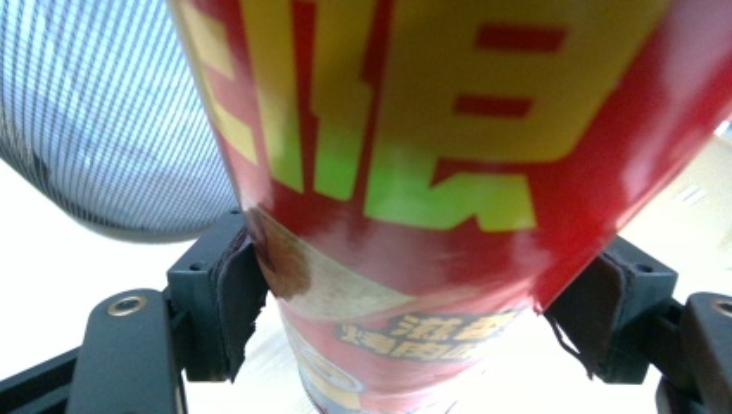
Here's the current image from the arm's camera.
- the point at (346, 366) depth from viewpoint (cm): 7.7
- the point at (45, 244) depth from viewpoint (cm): 24.0
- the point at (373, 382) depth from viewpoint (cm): 7.9
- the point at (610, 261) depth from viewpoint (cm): 7.4
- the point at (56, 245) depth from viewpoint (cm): 24.0
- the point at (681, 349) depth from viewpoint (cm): 6.6
